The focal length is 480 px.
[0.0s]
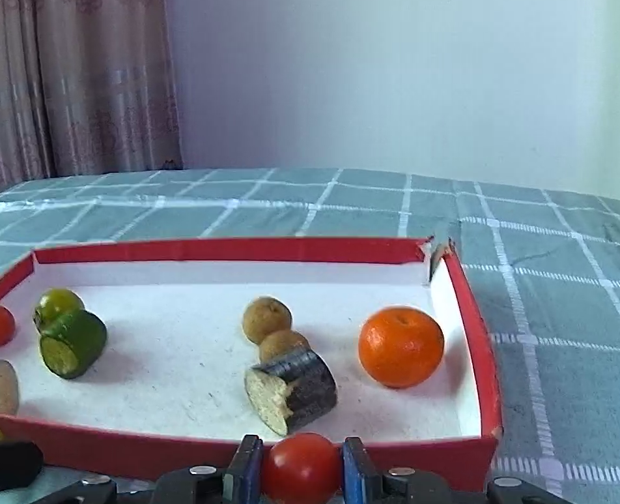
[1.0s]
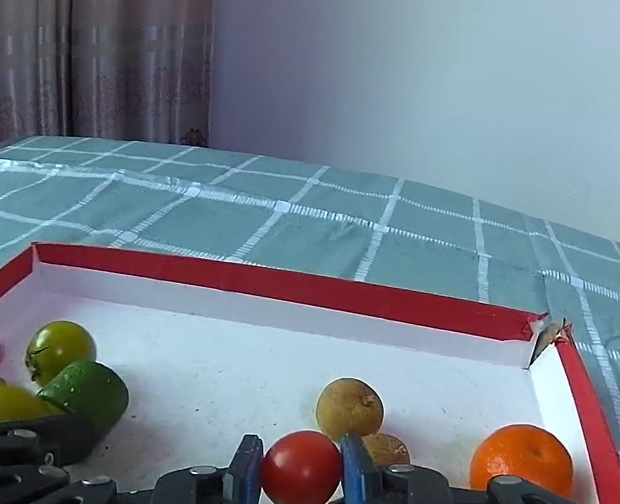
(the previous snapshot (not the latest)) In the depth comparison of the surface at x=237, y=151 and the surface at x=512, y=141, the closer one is the surface at x=512, y=141.
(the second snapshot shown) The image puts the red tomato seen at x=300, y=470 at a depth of 4.6 inches.
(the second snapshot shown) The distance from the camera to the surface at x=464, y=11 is 36.4 inches.
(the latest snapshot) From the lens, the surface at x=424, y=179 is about 43.4 inches away.
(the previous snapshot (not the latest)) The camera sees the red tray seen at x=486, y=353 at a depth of 8.5 inches.
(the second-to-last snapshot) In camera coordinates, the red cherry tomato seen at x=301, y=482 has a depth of 4.5 inches.
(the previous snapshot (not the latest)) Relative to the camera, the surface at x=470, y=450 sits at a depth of 6.5 inches.
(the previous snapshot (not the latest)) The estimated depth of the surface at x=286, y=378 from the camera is 8.0 inches.
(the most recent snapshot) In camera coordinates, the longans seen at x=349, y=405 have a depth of 7.6 inches.
